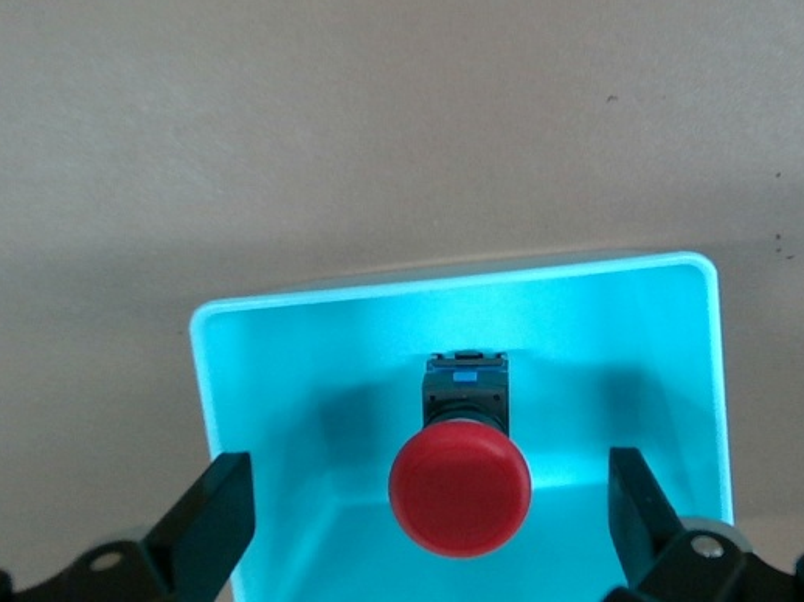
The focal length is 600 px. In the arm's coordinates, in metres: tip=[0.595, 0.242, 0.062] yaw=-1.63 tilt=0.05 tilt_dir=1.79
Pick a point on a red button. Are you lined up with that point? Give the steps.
Red button: pixel (458, 486)
Going straight down, the gripper lands at: (434, 463)
Gap right in the image: about 0.007 m
Gap up in the image: about -0.003 m
Image right, in the arm's axes = (cos(yaw), sin(yaw)) = (cos(-1.63), sin(-1.63)) = (-0.059, -0.998)
Image up, in the arm's axes = (-sin(yaw), cos(yaw)) = (0.998, -0.059)
Move = gap right * image right + gap up * image up = 0.007 * (-0.059, -0.998) + (-0.003) * (0.998, -0.059) = (-0.003, -0.007) m
Target = tip + move = (0.595, 0.242) + (-0.003, -0.007) = (0.592, 0.235) m
Distance to move = sqrt((-0.003)^2 + (-0.007)^2) = 0.008 m
Lined up (within 0.02 m)? 0.008 < 0.02, so yes
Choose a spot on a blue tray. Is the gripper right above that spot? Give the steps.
Blue tray: pixel (309, 376)
Going straight down, the gripper lands at: (434, 463)
Gap right in the image: about -0.054 m
Gap up in the image: about 0.004 m
Image right, in the arm's axes = (cos(yaw), sin(yaw)) = (cos(-1.63), sin(-1.63)) = (-0.059, -0.998)
Image up, in the arm's axes = (-sin(yaw), cos(yaw)) = (0.998, -0.059)
Move = gap right * image right + gap up * image up = -0.054 * (-0.059, -0.998) + 0.004 * (0.998, -0.059) = (0.007, 0.054) m
Target = tip + move = (0.595, 0.242) + (0.007, 0.054) = (0.602, 0.296) m
Distance to move = sqrt(0.007^2 + 0.054^2) = 0.054 m
Lined up (within 0.02 m)? 0.054 >= 0.02, so no
